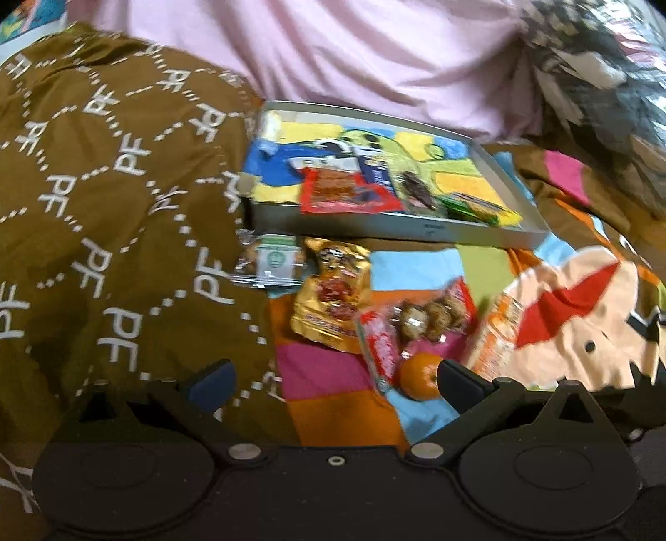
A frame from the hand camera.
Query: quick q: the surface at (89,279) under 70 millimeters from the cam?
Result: No.
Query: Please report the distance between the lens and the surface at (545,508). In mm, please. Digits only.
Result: 33
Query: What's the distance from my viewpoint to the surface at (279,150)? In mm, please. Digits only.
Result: 356
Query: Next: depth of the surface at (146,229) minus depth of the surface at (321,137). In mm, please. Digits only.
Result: -233
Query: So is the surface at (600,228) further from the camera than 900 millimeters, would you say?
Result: No.
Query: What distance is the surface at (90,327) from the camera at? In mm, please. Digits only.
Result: 136
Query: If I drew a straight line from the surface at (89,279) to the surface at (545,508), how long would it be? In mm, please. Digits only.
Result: 231
